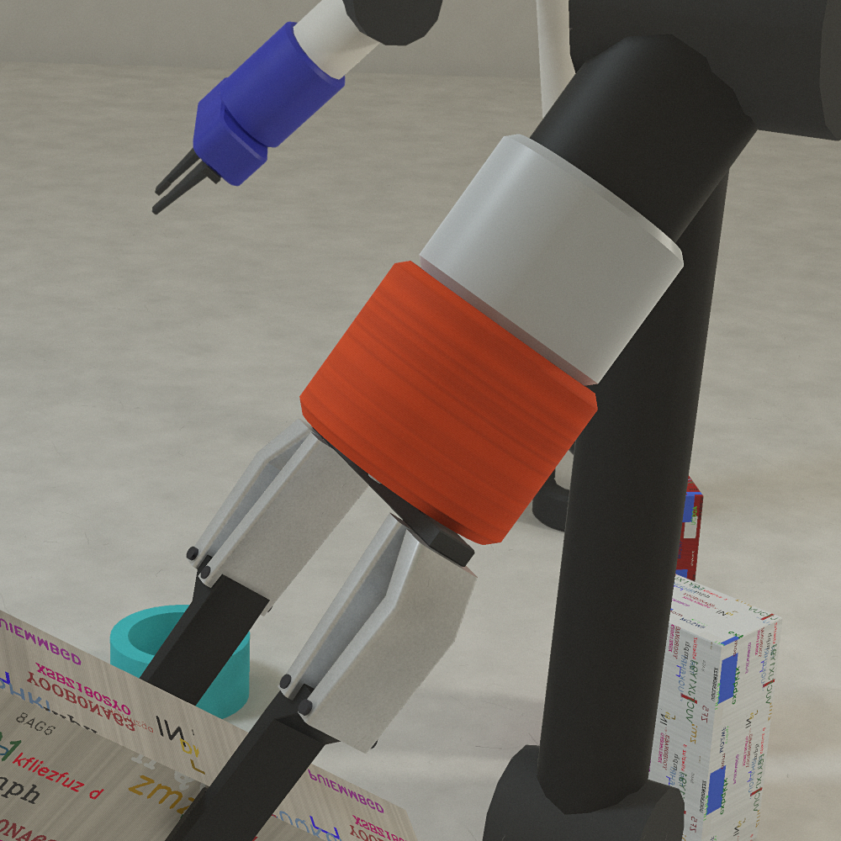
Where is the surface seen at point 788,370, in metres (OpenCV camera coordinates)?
(0.423, -0.058, 2.222)

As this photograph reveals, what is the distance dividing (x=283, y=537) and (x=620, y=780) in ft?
1.18

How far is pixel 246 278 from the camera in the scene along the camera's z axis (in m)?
2.49

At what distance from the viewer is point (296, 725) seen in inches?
22.24

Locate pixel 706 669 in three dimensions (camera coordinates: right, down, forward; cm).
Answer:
(17.6, 15.3, 118.9)

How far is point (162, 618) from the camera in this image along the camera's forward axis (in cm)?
144.5

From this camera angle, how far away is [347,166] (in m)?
3.15

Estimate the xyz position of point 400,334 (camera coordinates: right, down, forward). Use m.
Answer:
(-0.006, -0.025, 0.564)

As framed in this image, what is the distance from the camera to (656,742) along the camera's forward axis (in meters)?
1.23

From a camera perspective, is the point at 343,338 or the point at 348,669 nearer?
the point at 348,669

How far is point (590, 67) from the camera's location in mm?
575

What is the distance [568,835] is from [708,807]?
313 mm

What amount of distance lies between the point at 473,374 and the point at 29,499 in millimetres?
1269

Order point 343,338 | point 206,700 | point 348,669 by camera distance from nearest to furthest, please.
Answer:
point 348,669 → point 343,338 → point 206,700

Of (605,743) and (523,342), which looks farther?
(605,743)

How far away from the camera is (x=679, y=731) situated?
1.22 metres

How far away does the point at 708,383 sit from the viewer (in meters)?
2.16

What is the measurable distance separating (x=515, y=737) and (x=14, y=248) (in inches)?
55.81

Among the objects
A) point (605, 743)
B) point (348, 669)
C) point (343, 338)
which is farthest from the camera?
point (605, 743)

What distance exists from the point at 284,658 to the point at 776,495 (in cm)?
58.7

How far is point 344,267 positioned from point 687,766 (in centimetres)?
143.2

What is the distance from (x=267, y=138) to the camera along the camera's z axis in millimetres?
1497
